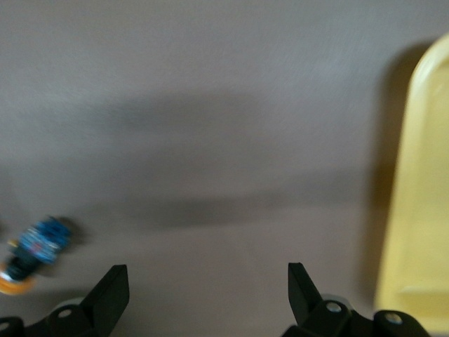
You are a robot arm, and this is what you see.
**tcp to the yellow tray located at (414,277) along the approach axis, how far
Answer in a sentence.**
Projected onto the approach axis, the distance from the fingertips to the yellow tray located at (414,277) comes to 10.0 centimeters.

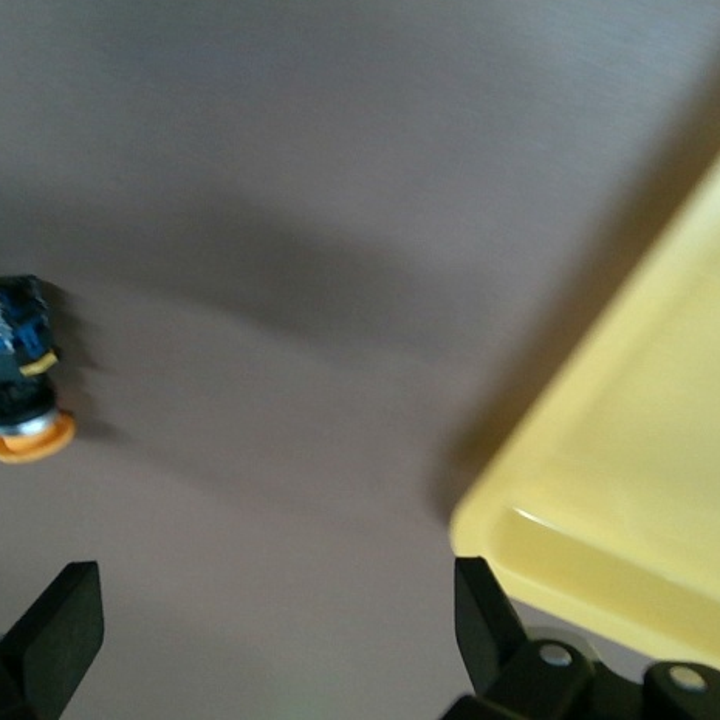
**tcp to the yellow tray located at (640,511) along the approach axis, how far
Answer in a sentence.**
Projected onto the approach axis, the distance from the fingertips to the yellow tray located at (640,511) comes to 10.1 centimeters.

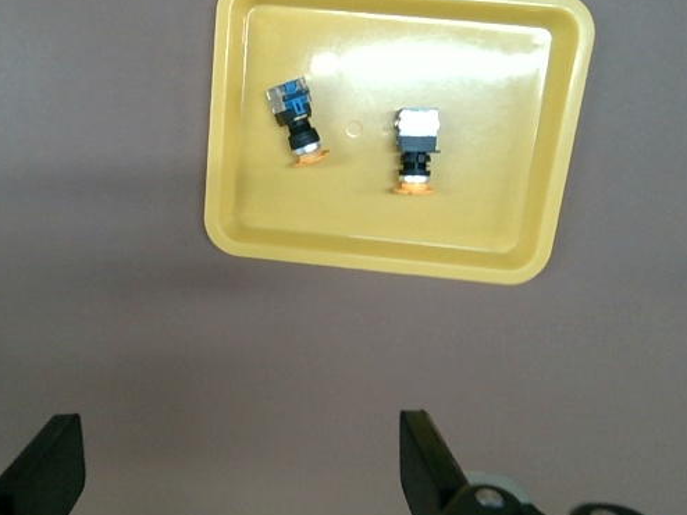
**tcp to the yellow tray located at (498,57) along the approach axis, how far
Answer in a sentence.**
Projected onto the approach axis, the distance from the fingertips to the yellow tray located at (498,57) comes to 35.1 centimeters.

